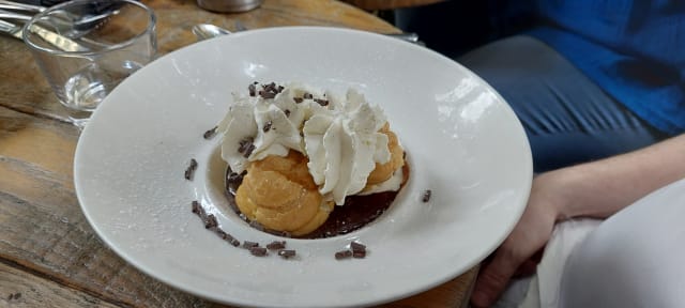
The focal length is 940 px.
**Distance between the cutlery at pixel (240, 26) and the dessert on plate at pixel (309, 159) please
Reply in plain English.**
I'd say 8.5 inches.

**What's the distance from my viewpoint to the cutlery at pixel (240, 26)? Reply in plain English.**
That's 29.2 inches.

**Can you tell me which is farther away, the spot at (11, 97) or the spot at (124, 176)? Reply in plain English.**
That would be the spot at (11, 97).

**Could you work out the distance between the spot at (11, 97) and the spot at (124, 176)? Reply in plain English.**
About 5.8 inches, straight-line.

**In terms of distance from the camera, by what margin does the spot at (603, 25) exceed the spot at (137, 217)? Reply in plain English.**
Approximately 11.1 inches.

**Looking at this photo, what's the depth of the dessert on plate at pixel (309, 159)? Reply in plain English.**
It's roughly 22.2 inches from the lens.

